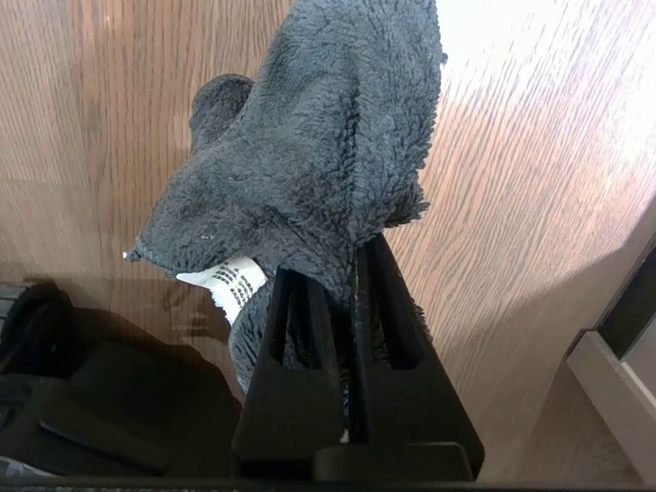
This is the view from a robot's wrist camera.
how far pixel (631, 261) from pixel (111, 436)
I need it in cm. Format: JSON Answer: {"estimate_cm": 59.3}
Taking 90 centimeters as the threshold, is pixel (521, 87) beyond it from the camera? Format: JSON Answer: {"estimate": false}
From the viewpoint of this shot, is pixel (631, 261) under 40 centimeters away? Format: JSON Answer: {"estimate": false}
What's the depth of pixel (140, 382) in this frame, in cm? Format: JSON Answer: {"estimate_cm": 49.0}
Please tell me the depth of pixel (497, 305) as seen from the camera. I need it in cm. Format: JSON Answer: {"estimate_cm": 57.3}
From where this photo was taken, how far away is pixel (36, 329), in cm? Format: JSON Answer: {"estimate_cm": 46.0}
